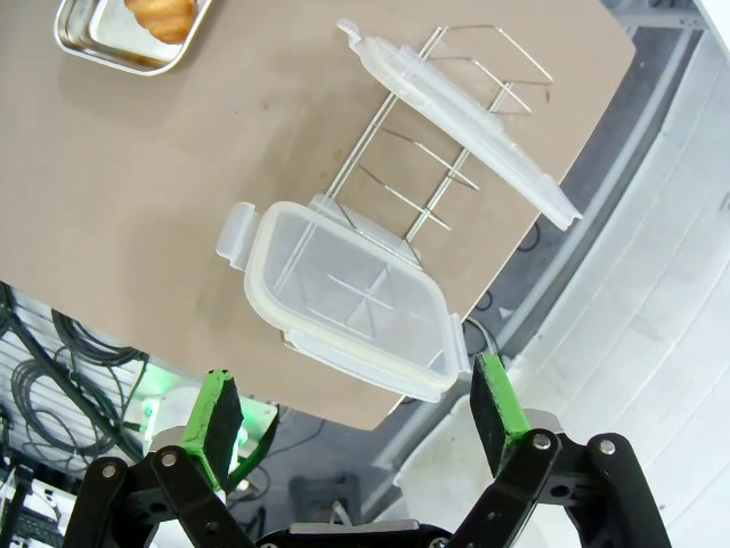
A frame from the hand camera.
Operator: Is the surface at (711, 279) more remote from the camera than the green glow at (154, 407)?
Robot: Yes
Operator: Give me the depth of the surface at (402, 295).
Robot: 39.1 centimetres
Operator: Depth to the surface at (713, 404), please.
Robot: 92.0 centimetres
Operator: How far does the green glow at (154, 407) sit from the surface at (106, 381)?
Robot: 9.8 centimetres
Operator: Work out how far the surface at (654, 369) is from the camera's viewpoint.
Robot: 115.6 centimetres
Operator: Report the depth value at the surface at (254, 127).
Robot: 34.2 centimetres
